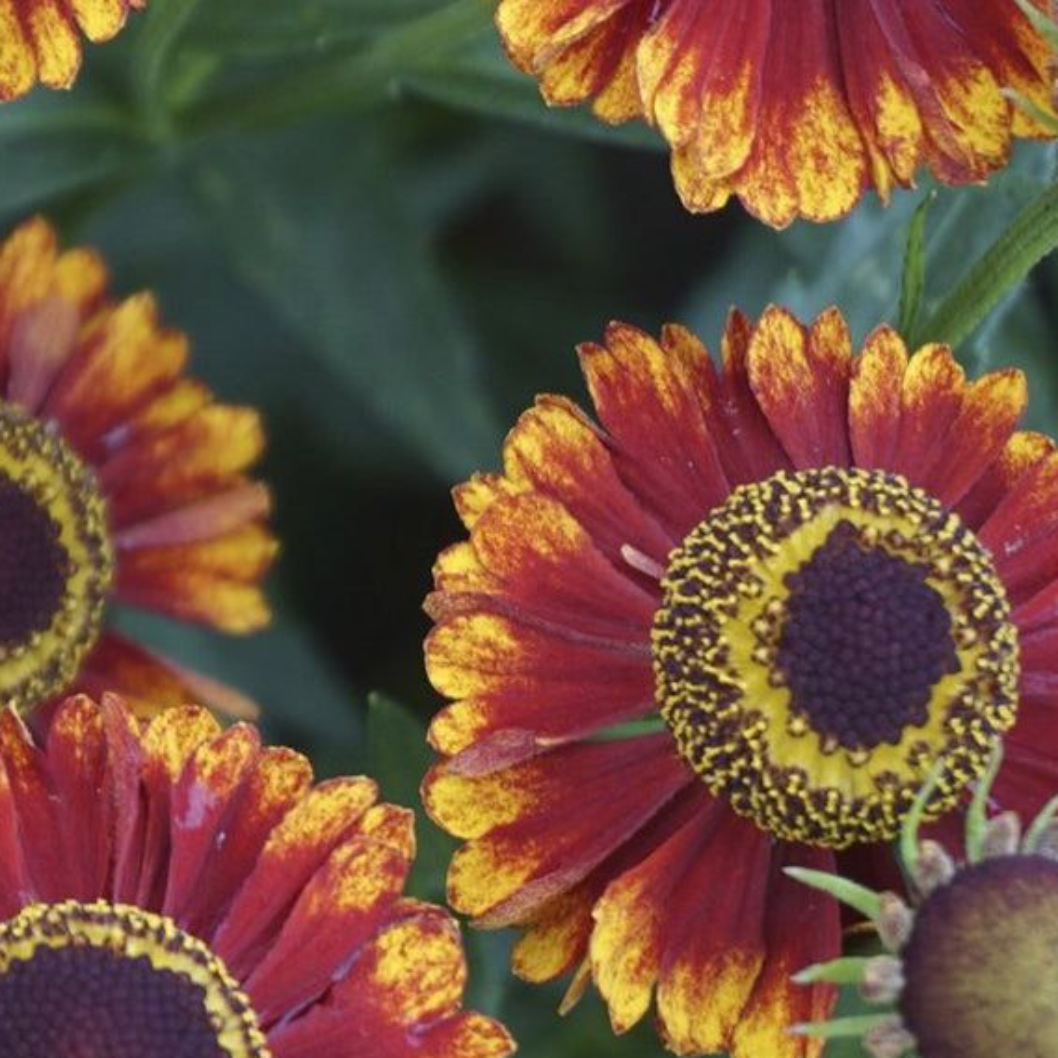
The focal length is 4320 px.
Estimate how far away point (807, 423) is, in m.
0.257
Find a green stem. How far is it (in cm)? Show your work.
Position in the image: (343, 73)
Edges: (190, 132), (488, 17)
Size in the image = √((488 - 190)² + (132 - 17)²) = 319 px
True size ≈ 2.2 cm
Depth = focal length · true size / size in the image = 4320 · 2.2 / 319 = 29.8 cm
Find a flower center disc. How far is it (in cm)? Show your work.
Position in the image: (833, 653)
Edges: (781, 475), (886, 839)
Size in the image = √((886 - 781)² + (839 - 475)²) = 379 px
True size ≈ 2.2 cm
Depth = focal length · true size / size in the image = 4320 · 2.2 / 379 = 25.1 cm
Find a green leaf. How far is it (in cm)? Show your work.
Position in the image: (354, 289)
Edges: (250, 144), (484, 463)
Size in the image = √((484 - 250)² + (463 - 144)²) = 396 px
True size ≈ 2.9 cm
Depth = focal length · true size / size in the image = 4320 · 2.9 / 396 = 31.6 cm
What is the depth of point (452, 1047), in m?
0.245
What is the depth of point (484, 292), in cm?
34.7
